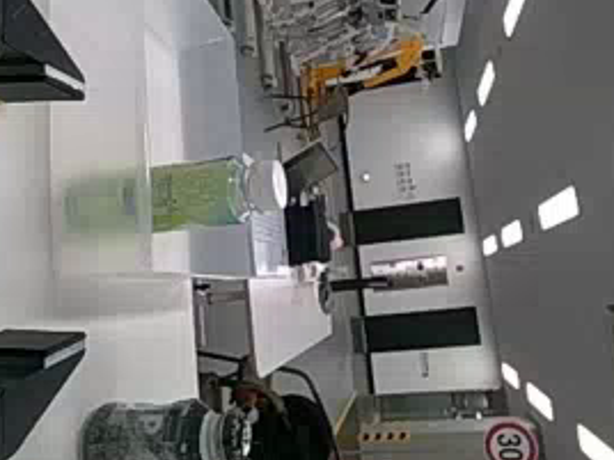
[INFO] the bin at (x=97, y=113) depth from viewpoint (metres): 0.4
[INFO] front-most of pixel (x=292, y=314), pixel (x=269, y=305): pixel (x=269, y=305)
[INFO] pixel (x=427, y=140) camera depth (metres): 7.2
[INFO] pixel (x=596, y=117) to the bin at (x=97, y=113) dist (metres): 4.1
